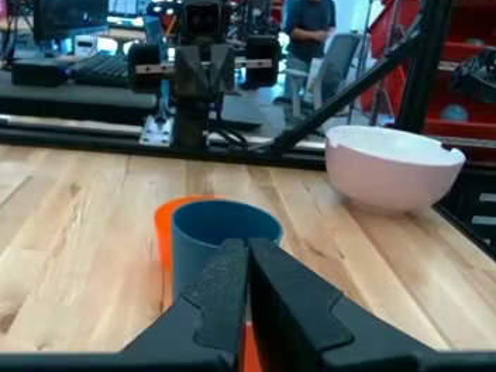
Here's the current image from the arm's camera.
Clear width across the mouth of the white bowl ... 15.8cm
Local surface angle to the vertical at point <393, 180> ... 12°
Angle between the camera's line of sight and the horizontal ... 22°
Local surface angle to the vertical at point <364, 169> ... 11°
